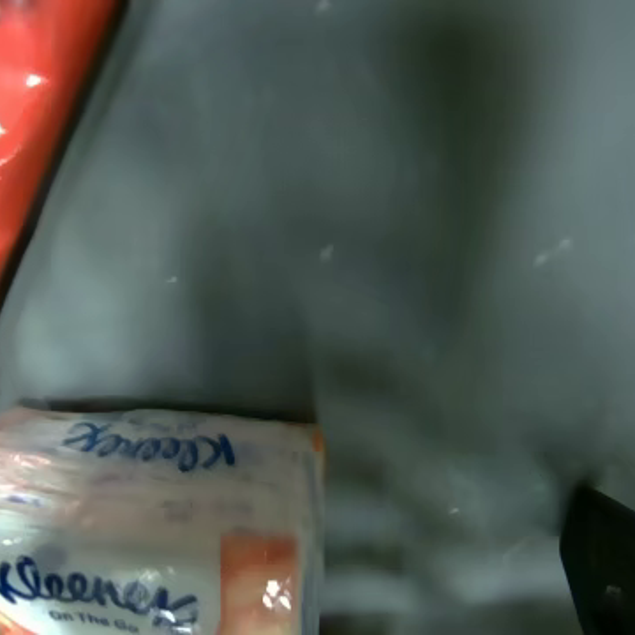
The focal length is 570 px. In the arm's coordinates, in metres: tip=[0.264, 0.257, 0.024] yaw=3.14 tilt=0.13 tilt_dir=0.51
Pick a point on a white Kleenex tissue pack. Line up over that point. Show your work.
White Kleenex tissue pack: at (136, 519)
Going straight down, the gripper lands at: (276, 490)
Error right in the image ~ -0.015 m
Error up in the image ~ 0.019 m (measured in the arm's xy plane; from this camera angle, the point appears below the landing spot)
Image right, in the arm's axes = (cos(yaw), sin(yaw)) = (cos(3.14), sin(3.14)) = (-1.000, 0.002)
Image up, in the arm's axes = (-sin(yaw), cos(yaw)) = (-0.002, -1.000)
Move = error right * image right + error up * image up = -0.015 * (-1.000, 0.002) + 0.019 * (-0.002, -1.000) = (0.015, -0.019) m
Goal = tip + move = (0.264, 0.257) + (0.015, -0.019) = (0.279, 0.238) m
Distance to move = sqrt(0.015**2 + (-0.019)**2) = 0.024 m
Lined up to begin with (within 0.02 m)? 0.024 >= 0.02, so no
